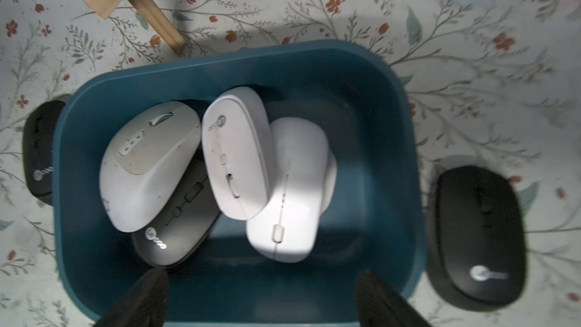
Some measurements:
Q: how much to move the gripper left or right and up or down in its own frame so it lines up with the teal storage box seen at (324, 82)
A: Right 0.047 m, up 0.040 m.
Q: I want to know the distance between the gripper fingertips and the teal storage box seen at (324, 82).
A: 0.150 m.
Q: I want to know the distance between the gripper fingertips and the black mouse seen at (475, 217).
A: 0.168 m.
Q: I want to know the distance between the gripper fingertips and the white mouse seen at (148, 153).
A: 0.132 m.
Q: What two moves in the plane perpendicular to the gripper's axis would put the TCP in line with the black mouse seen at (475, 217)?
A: Right 0.148 m, down 0.033 m.
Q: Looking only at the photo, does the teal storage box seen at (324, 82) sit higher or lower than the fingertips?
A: Higher.
